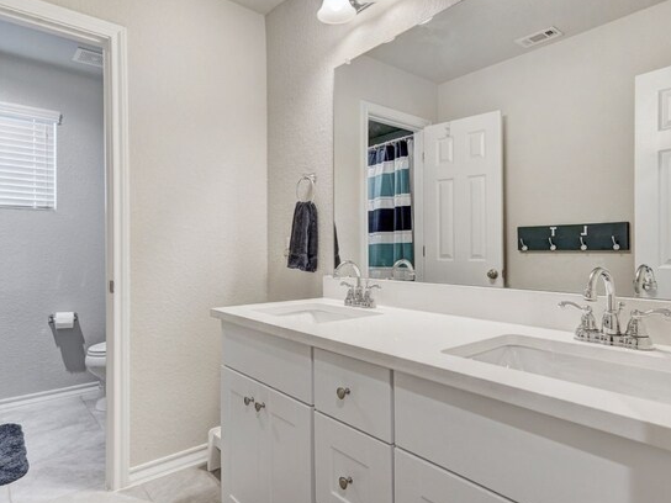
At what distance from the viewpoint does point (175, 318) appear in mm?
2191

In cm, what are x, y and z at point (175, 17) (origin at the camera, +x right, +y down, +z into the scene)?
(-81, -119, 218)

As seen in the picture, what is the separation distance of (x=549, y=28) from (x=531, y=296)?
85cm

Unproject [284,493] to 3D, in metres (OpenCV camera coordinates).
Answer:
(-0.16, 0.77, 1.36)

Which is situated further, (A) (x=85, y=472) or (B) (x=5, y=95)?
(B) (x=5, y=95)

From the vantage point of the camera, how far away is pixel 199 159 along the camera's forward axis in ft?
7.43

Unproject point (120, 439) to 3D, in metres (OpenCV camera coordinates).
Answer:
(-0.99, 0.86, 2.00)

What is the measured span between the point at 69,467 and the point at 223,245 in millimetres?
1341

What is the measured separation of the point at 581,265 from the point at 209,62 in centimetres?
206

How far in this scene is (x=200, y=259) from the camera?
228 centimetres

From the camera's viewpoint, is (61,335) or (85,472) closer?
(85,472)

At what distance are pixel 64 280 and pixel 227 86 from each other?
200 cm

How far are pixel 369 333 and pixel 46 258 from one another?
2.92 meters

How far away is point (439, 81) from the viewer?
1623mm

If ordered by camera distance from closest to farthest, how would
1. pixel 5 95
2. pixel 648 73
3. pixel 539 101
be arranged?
pixel 648 73, pixel 539 101, pixel 5 95

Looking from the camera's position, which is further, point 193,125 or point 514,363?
point 193,125

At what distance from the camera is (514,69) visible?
139 centimetres

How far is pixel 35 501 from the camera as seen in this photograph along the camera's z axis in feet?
6.25

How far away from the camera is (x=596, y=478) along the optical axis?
0.65 meters

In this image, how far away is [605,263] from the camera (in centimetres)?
116

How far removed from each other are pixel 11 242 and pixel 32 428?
49.4 inches

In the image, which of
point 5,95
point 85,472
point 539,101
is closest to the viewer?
point 539,101

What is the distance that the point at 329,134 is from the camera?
2.10 metres
